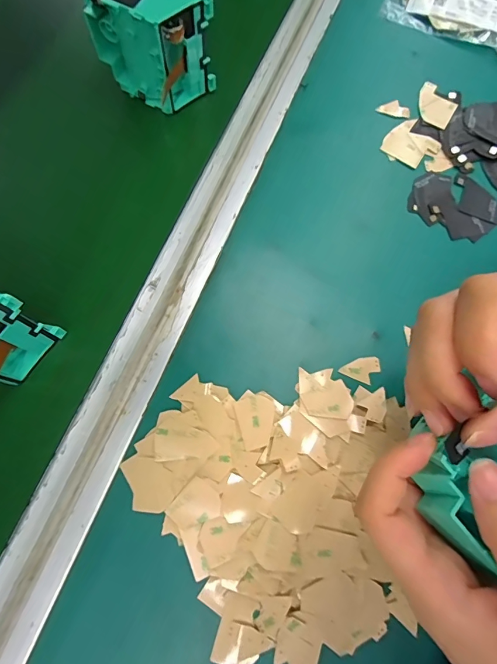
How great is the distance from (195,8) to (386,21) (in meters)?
0.185

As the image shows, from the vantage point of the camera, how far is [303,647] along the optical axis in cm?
21.7

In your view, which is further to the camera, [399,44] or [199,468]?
[399,44]

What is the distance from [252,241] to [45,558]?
0.228 m

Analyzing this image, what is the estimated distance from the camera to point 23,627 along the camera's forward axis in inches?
8.47

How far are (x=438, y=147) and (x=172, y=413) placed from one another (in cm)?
27.7

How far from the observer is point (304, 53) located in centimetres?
32.1

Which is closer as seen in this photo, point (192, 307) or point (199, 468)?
point (199, 468)

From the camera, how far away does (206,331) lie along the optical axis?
262 millimetres

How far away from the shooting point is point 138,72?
29.4 cm

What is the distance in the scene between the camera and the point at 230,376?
0.832 feet

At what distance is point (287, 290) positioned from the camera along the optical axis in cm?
27.3

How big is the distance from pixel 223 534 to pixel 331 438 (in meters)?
0.081

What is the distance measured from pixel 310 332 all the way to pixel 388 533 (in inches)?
5.23

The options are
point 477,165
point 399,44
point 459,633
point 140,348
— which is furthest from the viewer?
point 399,44

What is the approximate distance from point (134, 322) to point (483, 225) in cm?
25.9

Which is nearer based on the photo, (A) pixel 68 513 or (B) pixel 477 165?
(A) pixel 68 513

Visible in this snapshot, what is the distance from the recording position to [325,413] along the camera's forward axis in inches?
9.61

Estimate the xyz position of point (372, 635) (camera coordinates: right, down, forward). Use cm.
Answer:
(6.7, 16.4, 22.2)

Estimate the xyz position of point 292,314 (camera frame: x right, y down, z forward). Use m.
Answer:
(0.029, -0.012, 0.268)

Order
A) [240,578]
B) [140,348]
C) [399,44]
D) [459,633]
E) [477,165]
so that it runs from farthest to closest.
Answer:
[399,44] → [477,165] → [140,348] → [240,578] → [459,633]

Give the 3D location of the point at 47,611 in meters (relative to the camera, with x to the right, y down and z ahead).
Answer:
(-0.108, 0.150, 0.219)

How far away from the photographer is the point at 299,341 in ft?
0.865
